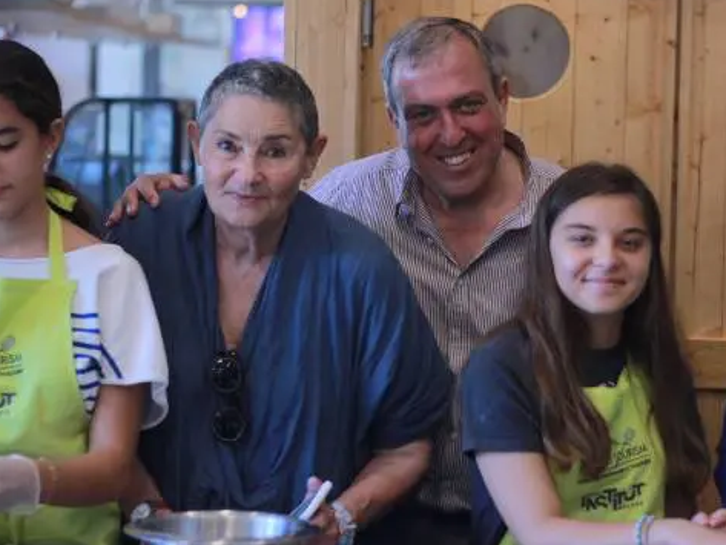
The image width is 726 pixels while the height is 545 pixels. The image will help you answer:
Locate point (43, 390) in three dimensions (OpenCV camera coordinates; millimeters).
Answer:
(-420, 155, 1954)

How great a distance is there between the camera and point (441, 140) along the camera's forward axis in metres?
2.52

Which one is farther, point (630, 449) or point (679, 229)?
point (679, 229)

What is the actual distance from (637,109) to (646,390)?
1.87 metres

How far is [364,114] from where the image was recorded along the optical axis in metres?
3.68

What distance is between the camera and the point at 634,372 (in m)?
2.10

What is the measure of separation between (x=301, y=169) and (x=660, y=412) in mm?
615

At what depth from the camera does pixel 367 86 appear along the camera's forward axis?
12.1 feet

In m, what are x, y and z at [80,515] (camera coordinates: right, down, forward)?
(-0.39, 0.33, 2.05)

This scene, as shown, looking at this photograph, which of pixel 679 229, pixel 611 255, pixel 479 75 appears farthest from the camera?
pixel 679 229

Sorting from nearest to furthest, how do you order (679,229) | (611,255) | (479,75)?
(611,255) → (479,75) → (679,229)

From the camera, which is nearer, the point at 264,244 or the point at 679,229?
the point at 264,244

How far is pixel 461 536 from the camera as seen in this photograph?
7.81ft

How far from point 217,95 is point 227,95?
0.08 feet

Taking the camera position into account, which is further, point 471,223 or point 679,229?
point 679,229

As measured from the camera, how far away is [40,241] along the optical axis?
2041mm

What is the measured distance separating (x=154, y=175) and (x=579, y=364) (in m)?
0.77

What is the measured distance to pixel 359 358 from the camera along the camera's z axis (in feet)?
7.15

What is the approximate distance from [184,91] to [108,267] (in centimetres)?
196

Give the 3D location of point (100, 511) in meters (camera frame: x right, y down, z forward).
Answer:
(-0.36, 0.33, 2.06)

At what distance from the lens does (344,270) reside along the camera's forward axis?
7.17 ft

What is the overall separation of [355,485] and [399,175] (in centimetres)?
67

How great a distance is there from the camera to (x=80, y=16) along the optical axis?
3921 mm
